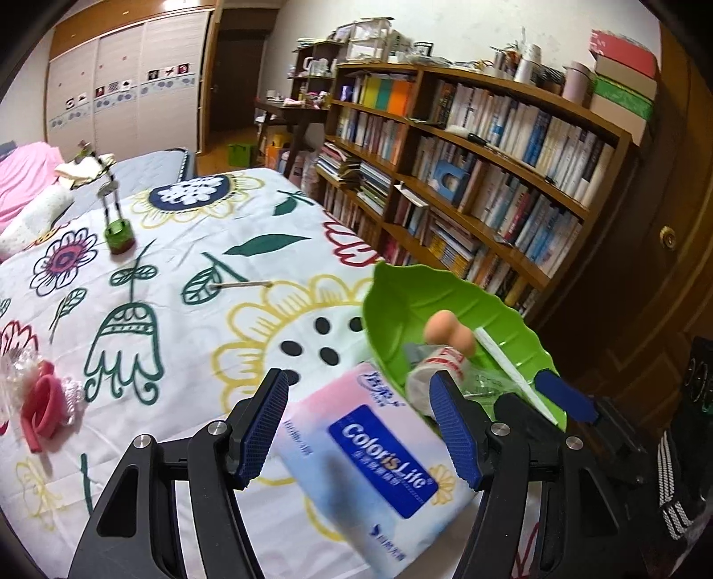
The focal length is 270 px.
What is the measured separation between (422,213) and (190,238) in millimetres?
984

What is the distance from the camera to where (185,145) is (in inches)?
96.64

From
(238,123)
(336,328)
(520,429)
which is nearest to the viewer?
(520,429)

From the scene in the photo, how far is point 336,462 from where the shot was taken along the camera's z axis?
0.131m

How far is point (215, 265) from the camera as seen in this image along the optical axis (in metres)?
0.283

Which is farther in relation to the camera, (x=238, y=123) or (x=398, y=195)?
(x=238, y=123)

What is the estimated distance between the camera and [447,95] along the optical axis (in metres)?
0.801

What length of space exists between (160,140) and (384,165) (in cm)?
299.4

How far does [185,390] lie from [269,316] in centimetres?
10.7

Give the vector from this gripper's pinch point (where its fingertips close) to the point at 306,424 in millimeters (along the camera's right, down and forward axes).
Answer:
(-29, 35, 14)

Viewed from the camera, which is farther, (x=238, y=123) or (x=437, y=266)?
(x=238, y=123)

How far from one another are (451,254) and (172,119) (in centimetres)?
340.2

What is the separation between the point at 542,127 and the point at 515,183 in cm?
21.9

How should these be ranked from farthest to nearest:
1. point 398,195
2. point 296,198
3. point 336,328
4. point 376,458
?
point 398,195, point 296,198, point 336,328, point 376,458

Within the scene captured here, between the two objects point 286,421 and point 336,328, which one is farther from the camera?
point 336,328

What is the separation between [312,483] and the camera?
123 mm

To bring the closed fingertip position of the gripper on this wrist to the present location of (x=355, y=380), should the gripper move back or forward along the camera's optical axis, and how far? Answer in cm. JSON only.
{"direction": "forward", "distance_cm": 4.2}

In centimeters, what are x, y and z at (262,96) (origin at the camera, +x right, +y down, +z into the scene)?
(-157.1, -340.2, 338.8)

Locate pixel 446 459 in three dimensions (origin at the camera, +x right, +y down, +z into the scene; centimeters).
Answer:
(5.5, 9.8, 14.4)

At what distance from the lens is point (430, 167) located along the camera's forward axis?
3.293ft

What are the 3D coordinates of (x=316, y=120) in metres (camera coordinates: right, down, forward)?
(-0.268, -1.179, 1.489)

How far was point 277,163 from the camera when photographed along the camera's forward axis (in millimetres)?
2280

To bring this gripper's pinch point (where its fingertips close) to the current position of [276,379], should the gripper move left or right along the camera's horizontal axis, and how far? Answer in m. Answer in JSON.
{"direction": "left", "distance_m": 0.033}

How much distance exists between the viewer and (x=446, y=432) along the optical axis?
0.091 metres

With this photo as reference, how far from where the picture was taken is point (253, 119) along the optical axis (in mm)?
3742

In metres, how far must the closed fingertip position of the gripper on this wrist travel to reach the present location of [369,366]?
0.055

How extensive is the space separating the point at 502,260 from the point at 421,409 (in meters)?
0.826
